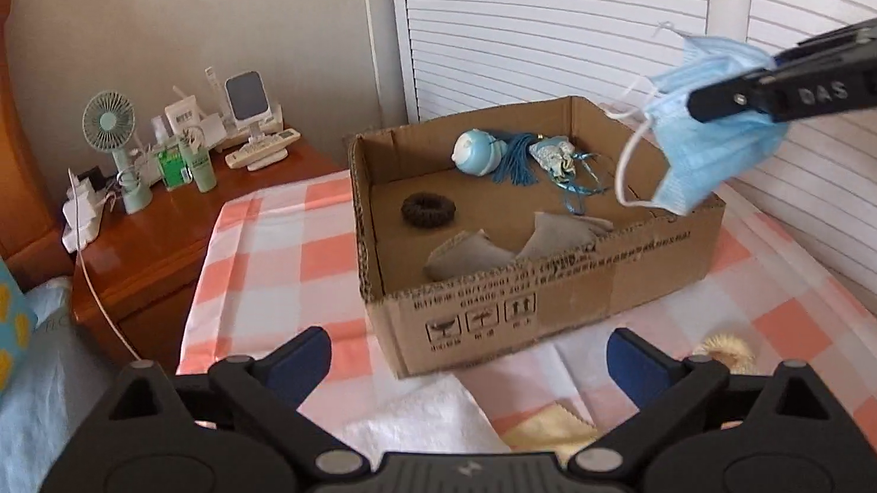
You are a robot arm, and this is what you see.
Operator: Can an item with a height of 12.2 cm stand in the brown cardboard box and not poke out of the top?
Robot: nope
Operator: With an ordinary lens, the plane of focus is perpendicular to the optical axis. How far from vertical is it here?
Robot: 38°
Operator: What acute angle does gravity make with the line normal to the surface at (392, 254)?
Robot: 3°
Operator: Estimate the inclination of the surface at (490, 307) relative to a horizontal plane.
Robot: 90°
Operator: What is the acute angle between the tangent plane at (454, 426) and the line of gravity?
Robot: 83°
